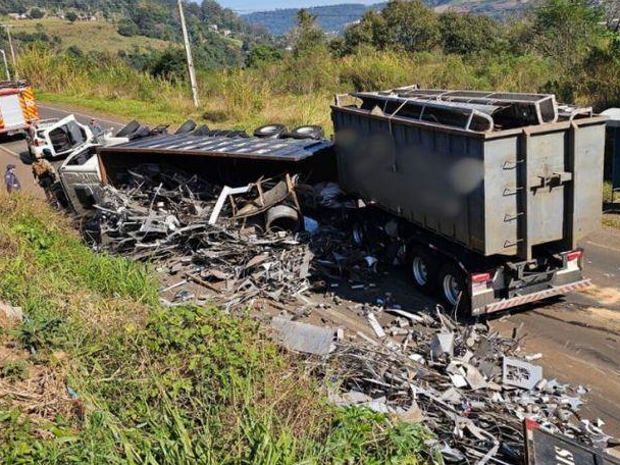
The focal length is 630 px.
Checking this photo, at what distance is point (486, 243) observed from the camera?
811 cm

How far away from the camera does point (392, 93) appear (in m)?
11.6

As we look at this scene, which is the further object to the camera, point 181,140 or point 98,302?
point 181,140

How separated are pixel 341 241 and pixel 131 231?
411cm

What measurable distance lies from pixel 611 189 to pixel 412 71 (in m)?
19.7

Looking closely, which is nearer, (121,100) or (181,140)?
(181,140)

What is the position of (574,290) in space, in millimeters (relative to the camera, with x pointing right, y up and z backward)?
(3956, -866, -9070)

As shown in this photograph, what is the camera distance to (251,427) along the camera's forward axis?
16.1 feet

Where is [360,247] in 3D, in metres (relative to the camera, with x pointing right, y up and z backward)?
(0.95, -0.27, -11.70)

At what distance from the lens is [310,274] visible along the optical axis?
11.0m

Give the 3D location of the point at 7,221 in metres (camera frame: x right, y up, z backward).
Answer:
(-4.84, 0.18, -10.77)

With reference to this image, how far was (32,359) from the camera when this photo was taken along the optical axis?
6.28 metres

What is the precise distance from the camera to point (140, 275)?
993cm

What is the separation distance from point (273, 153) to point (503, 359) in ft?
22.1

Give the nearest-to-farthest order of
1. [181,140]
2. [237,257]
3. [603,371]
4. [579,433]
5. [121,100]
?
1. [579,433]
2. [603,371]
3. [237,257]
4. [181,140]
5. [121,100]

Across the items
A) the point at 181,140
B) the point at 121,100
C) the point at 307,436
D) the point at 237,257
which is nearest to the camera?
the point at 307,436

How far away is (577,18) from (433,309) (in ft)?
98.2

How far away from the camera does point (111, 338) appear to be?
6530mm

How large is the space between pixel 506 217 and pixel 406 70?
87.5 ft

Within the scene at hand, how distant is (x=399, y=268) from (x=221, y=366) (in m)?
5.68

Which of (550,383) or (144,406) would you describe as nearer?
(144,406)

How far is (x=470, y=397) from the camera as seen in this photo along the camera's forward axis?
6.68 meters

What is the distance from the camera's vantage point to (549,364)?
7751mm
